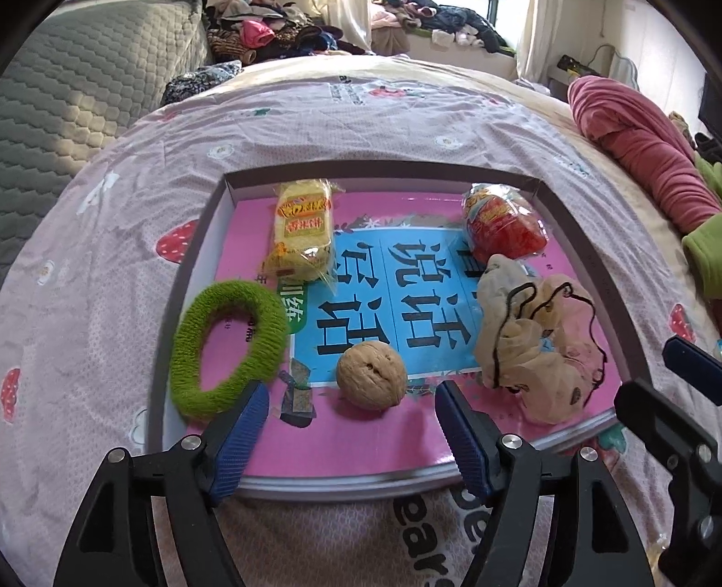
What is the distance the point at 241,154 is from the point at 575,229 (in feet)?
1.145

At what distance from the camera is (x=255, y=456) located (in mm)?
117

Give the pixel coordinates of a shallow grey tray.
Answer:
(585, 252)

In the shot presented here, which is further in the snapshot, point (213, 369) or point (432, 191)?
point (432, 191)

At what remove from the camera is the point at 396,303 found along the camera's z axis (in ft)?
0.568

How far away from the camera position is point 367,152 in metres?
0.265

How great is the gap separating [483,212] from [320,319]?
12.6cm

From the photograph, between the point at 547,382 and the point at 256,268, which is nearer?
the point at 547,382

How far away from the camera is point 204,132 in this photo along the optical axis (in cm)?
32.9

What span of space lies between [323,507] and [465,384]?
3.90 inches

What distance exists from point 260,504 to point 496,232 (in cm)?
20.5

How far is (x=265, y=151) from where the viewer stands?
0.273 metres

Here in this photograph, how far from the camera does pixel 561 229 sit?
214 mm

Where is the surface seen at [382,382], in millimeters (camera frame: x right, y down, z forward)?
(10, 39, 120)

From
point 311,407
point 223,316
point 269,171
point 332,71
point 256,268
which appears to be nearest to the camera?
point 311,407

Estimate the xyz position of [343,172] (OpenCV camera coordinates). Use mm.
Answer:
(-14, -103, 227)

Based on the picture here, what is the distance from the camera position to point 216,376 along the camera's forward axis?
140mm

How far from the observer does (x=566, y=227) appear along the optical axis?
0.679 ft
